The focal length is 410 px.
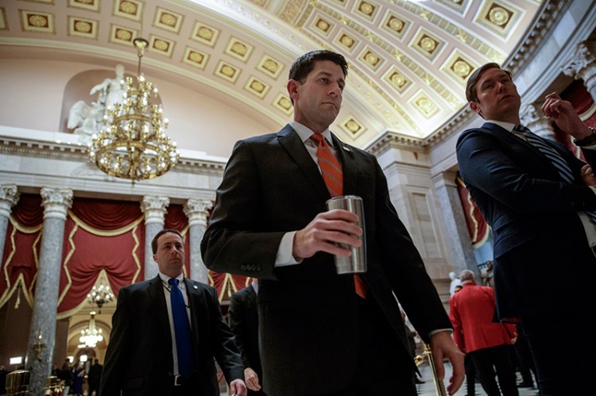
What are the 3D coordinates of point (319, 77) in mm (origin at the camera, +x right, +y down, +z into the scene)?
(76, -435, 1477)

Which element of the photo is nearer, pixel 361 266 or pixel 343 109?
pixel 361 266

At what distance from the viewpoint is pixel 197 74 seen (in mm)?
13836

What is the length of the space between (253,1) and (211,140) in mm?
4598

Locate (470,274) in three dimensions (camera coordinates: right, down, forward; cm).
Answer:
(203, 89, 481)

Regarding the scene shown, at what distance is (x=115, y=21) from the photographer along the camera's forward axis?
39.2ft

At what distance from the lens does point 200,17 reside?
11938mm

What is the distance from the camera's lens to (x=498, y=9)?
9.18 m

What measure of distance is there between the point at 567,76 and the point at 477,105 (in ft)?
22.7

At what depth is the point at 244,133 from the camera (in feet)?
47.4

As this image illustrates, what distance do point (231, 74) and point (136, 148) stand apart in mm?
6573

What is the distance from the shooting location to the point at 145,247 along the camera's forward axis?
1128cm

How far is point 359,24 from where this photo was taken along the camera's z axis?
11.2m

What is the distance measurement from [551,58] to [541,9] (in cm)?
89

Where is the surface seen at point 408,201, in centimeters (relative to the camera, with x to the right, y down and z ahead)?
(308, 9, 1139)

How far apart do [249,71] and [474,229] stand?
8.41 m

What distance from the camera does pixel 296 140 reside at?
1421mm

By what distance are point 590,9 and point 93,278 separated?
11841 millimetres

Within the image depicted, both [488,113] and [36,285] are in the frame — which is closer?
[488,113]

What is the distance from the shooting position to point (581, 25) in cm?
666

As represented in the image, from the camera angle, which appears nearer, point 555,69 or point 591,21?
point 591,21

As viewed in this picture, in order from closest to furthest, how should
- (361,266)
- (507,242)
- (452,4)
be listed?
(361,266) < (507,242) < (452,4)

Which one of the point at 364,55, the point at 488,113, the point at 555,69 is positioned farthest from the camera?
the point at 364,55
